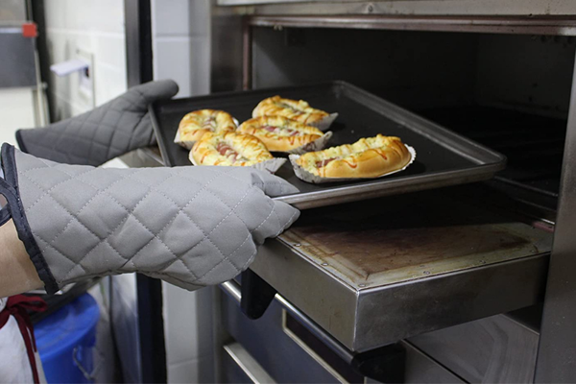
Q: Next: overall length of the metal baking tray at pixel (348, 127).
A: About 2.0ft, I think.
